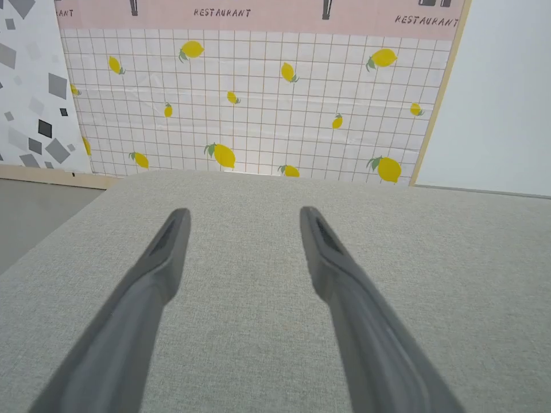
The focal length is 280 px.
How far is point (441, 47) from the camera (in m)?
0.80
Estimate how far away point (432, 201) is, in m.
0.44
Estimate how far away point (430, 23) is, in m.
0.78
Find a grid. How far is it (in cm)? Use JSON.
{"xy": [276, 132], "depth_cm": 100.0}
